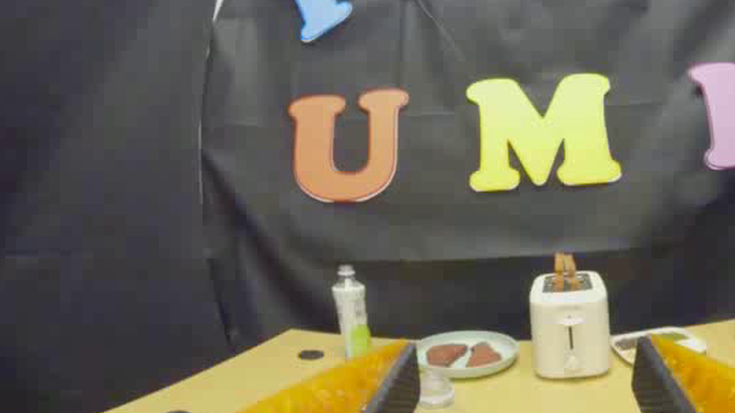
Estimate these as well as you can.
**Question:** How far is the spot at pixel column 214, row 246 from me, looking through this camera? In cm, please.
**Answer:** 111.0

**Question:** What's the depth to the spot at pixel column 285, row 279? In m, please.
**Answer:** 1.096

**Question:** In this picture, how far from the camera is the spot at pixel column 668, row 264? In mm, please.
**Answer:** 792

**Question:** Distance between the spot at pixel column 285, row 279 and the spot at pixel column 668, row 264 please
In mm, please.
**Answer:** 910

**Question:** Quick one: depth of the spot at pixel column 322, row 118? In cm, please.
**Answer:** 109.5

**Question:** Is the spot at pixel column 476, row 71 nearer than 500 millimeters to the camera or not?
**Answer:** no

